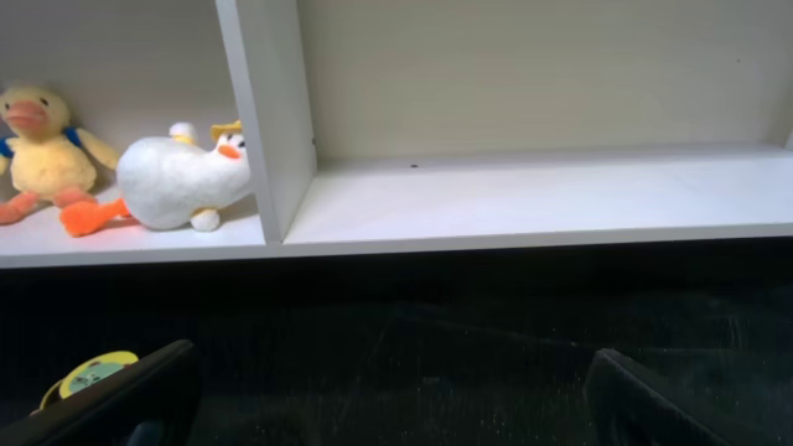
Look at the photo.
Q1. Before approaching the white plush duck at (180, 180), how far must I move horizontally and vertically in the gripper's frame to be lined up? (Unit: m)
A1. 0.172 metres left and 0.044 metres down

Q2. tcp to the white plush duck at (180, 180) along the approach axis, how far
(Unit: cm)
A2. 21.9 centimetres

